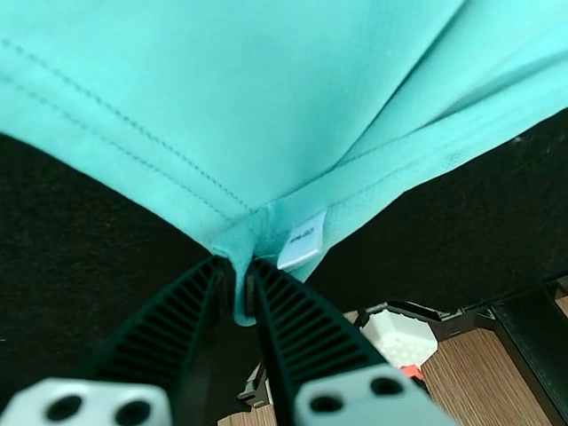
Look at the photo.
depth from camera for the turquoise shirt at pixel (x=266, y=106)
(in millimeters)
It's 118 mm away.
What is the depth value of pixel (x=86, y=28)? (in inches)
Its depth is about 3.8 in.
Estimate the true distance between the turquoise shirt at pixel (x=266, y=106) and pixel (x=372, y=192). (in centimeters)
Estimated: 4.9 cm.
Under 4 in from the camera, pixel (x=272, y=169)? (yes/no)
no
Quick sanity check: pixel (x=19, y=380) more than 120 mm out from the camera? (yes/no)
yes
